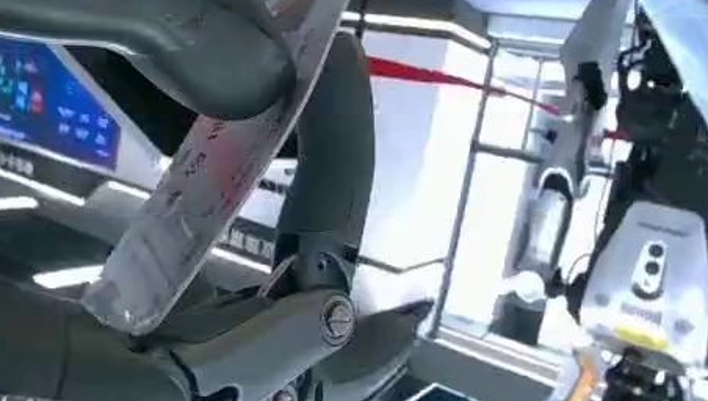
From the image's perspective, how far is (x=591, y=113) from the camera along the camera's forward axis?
192.0 cm

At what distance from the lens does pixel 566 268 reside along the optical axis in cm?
192.0

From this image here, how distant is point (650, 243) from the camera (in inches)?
65.94

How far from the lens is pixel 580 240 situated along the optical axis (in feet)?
6.338

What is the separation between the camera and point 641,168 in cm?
173.8

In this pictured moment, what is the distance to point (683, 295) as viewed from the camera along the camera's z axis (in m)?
1.641

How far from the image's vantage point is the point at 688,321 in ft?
5.373
